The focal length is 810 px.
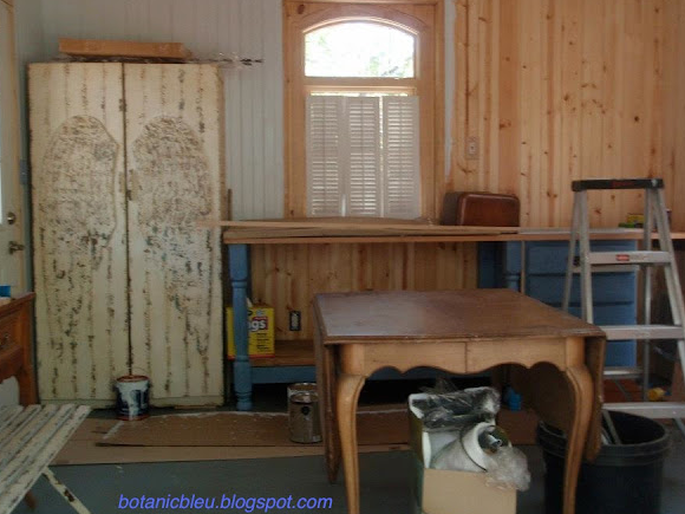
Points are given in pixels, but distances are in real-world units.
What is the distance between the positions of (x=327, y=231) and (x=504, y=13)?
2.02 metres

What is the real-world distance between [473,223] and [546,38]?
1.50 meters

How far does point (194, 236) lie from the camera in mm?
4837

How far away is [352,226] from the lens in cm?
479

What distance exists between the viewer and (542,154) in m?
5.59

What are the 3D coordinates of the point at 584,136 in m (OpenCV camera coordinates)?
(1.68, -0.84, 5.62)

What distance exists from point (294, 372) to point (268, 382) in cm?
17

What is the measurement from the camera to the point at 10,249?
4.50 meters

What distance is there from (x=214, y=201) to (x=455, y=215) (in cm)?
151

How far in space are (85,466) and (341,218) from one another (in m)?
2.33

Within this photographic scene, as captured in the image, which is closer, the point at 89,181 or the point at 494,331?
the point at 494,331

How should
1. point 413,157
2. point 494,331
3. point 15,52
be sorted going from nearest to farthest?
point 494,331
point 15,52
point 413,157

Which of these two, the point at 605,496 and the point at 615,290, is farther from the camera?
the point at 615,290

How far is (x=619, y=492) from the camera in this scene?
299cm

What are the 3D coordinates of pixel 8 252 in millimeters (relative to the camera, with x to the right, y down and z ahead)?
(-1842, -26, 4492)

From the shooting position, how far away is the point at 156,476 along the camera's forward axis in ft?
12.4

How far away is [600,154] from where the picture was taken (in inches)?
222

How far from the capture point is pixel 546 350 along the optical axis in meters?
2.76

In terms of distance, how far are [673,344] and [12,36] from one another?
4.26 m

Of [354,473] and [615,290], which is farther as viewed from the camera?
[615,290]

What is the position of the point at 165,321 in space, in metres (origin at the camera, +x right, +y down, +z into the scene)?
(-1.06, 0.39, 4.87)

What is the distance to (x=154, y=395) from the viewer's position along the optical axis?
16.1 ft

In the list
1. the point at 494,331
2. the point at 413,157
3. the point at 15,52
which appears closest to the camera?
the point at 494,331
